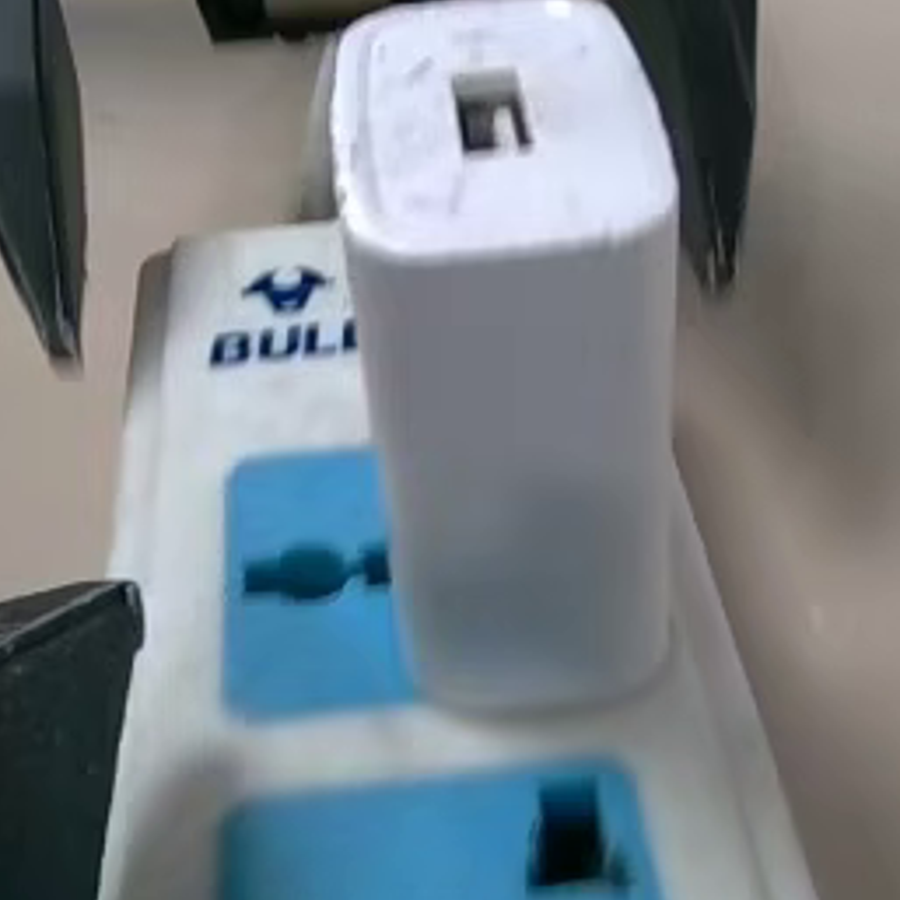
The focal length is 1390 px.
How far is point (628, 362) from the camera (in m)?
0.096
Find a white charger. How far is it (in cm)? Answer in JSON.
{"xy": [506, 187], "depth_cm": 9.4}
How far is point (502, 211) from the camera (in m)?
0.092
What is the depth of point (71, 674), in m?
0.085
